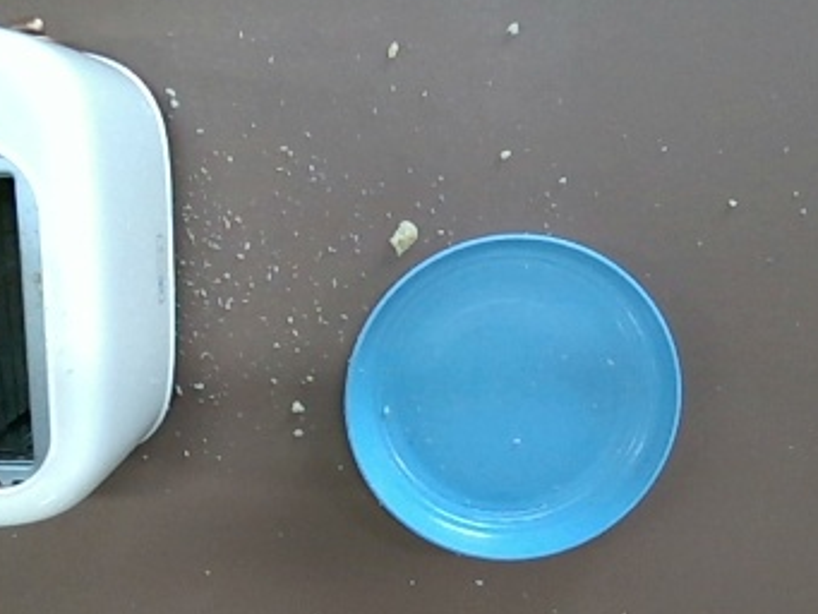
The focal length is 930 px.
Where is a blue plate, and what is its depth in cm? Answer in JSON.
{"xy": [516, 384], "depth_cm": 56.2}
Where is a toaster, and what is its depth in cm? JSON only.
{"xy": [25, 142], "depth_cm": 38.4}
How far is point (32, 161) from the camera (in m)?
0.39
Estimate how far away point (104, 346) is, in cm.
41.7
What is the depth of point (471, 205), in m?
0.54
